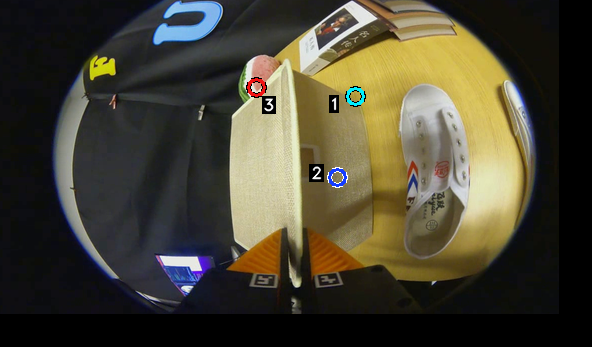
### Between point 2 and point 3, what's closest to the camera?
Point 2

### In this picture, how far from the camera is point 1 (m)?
Approximately 0.288 metres

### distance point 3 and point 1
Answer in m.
Approximately 0.297 metres

